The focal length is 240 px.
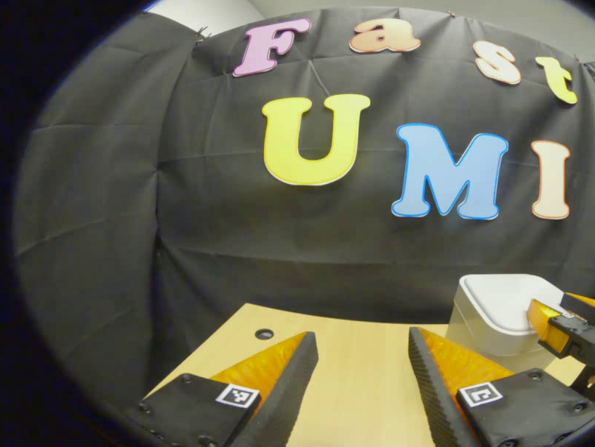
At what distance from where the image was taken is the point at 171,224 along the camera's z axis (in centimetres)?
94.1

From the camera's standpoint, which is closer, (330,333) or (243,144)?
(330,333)

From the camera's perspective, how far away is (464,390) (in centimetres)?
5.0

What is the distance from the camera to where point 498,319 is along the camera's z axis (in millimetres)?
215

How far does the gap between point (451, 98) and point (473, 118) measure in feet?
0.356

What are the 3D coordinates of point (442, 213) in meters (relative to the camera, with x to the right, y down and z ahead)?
(0.448, -0.037, 0.632)

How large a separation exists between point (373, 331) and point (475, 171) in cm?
68.2

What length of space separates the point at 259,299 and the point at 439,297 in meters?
0.671

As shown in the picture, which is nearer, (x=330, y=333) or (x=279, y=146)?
(x=330, y=333)

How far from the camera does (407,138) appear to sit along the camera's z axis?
2.093 ft

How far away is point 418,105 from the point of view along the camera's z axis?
0.608 meters

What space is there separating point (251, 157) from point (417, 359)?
0.803m

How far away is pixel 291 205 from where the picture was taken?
774mm

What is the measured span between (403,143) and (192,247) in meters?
0.907

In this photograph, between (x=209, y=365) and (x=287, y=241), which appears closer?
(x=209, y=365)

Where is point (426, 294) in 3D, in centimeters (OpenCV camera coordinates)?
(42.7, 28.3, 67.9)

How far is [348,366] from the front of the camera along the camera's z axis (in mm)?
500

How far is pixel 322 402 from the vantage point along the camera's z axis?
382mm

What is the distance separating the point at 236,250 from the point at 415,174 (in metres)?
0.690

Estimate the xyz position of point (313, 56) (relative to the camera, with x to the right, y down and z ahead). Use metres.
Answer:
(0.004, -0.723, 0.691)

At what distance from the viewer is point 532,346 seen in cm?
16.0
